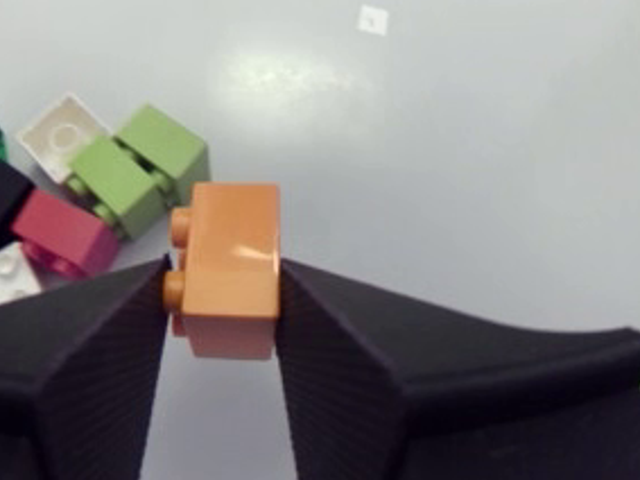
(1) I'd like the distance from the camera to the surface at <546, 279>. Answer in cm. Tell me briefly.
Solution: The estimated depth of the surface at <546, 279> from the camera is 22.4 cm.
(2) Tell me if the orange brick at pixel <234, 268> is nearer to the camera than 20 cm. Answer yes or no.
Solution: Yes.
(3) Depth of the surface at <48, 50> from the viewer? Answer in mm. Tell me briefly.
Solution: The camera is separated from the surface at <48, 50> by 222 mm.
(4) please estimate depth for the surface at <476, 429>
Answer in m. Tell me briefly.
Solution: From where the picture was taken, the surface at <476, 429> is about 0.043 m away.
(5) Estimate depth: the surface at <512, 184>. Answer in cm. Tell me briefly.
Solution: The camera is separated from the surface at <512, 184> by 23.7 cm.
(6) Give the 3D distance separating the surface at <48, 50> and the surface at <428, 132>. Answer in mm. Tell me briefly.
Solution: The surface at <48, 50> and the surface at <428, 132> are 196 mm apart.
